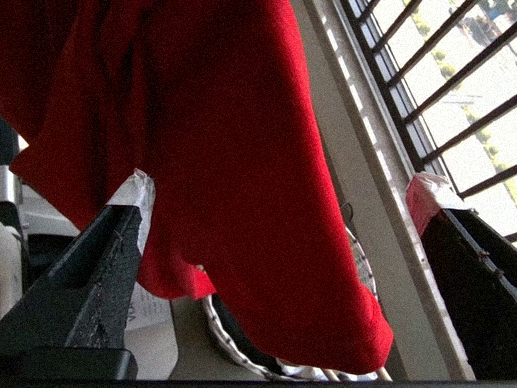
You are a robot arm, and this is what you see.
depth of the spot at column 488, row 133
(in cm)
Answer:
roughly 79.2 centimeters
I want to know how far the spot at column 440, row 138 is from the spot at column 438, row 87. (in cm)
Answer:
roughly 13.1 centimeters
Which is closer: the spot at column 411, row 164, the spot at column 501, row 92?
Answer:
the spot at column 501, row 92
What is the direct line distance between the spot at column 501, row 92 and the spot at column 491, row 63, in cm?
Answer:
roughly 7.2 centimeters
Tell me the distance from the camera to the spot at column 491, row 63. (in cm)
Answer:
roughly 77.2 centimeters
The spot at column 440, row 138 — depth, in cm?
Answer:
roughly 91.5 centimeters
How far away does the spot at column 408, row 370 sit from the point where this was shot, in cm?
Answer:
roughly 93.1 centimeters
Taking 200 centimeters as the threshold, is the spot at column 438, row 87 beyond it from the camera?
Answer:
no
